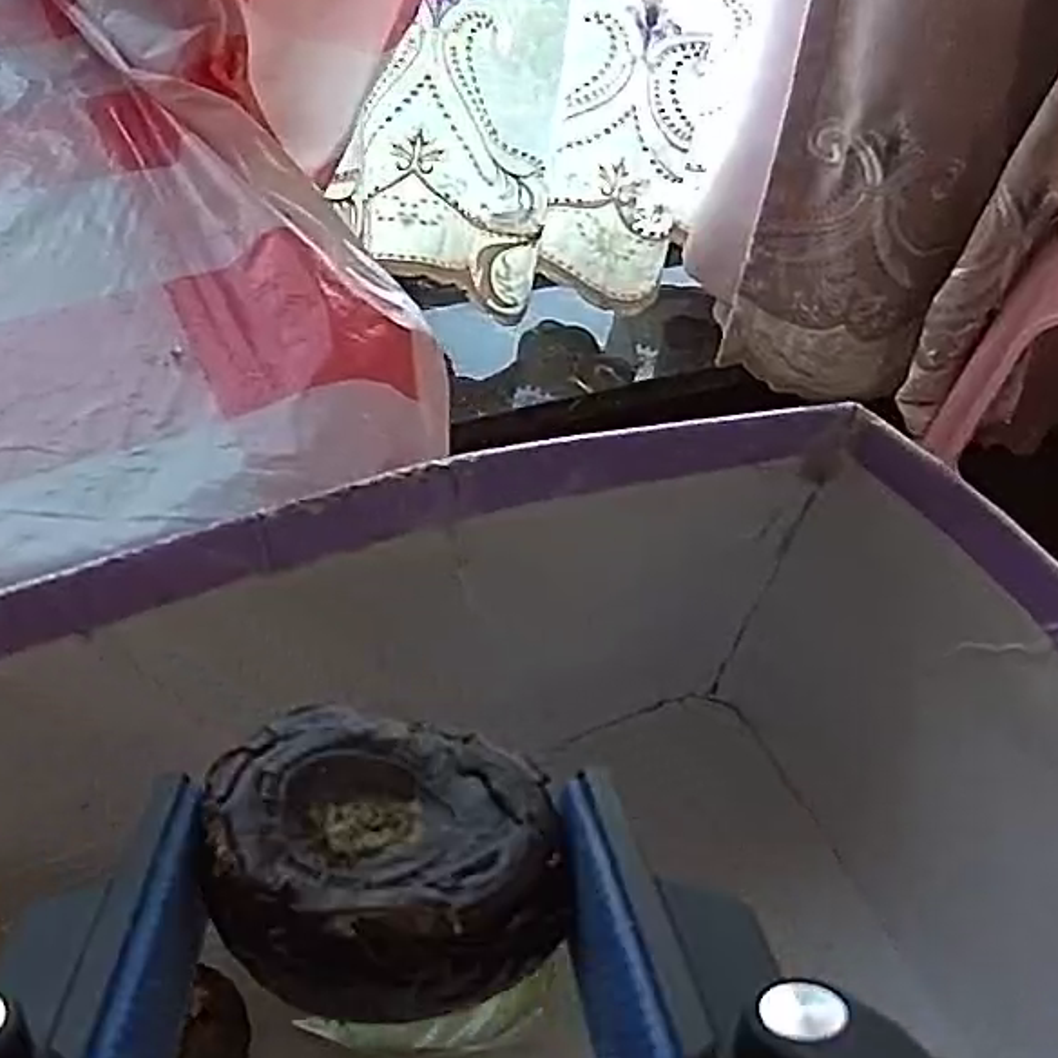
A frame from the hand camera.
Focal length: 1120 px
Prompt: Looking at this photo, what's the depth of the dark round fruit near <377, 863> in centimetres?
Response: From the viewpoint of this photo, the dark round fruit near <377, 863> is 10.5 cm away.

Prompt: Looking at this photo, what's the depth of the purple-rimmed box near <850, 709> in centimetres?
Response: From the viewpoint of this photo, the purple-rimmed box near <850, 709> is 27.8 cm away.

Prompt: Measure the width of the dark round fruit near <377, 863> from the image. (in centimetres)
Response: The dark round fruit near <377, 863> measures 3.5 cm across.

